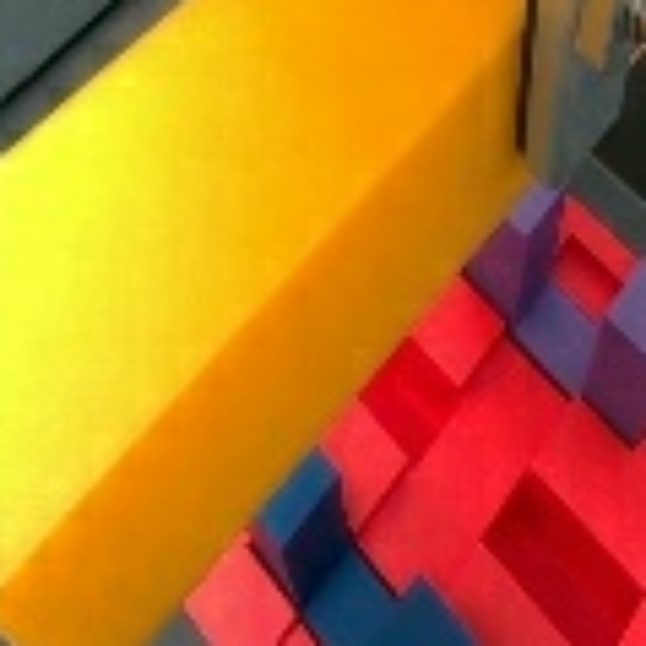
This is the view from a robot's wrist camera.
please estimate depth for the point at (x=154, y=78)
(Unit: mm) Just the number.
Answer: 124
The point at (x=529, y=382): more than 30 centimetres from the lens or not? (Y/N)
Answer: Y
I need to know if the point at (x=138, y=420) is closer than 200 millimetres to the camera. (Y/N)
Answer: Y
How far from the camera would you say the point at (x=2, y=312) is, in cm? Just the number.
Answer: 11.1
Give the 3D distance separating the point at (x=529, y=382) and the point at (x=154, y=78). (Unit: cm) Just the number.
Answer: 29.9
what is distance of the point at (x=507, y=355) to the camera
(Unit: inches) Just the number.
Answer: 15.7
